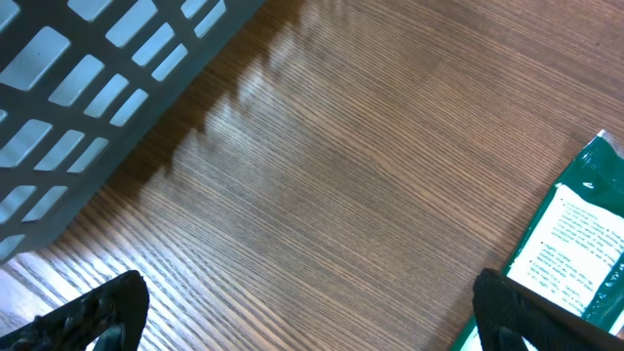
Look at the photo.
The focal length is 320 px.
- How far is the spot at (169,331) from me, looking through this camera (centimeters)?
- Estimated at 22.0 cm.
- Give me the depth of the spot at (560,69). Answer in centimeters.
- Maybe 23.6 cm.
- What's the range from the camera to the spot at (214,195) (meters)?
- Around 0.232 m.
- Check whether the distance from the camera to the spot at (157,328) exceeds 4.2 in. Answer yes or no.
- yes
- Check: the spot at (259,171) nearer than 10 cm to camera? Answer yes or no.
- no
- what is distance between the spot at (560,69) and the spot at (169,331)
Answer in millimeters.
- It's about 344 mm.
